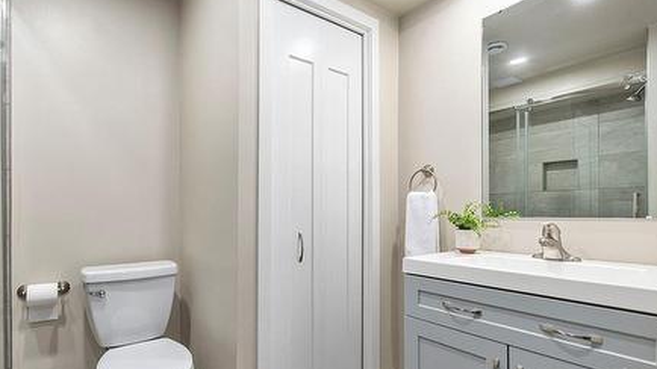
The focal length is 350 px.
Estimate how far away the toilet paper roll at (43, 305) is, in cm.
170.0
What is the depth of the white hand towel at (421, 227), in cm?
177.4
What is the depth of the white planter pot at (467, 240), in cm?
161.7
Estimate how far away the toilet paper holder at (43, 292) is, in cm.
173.1
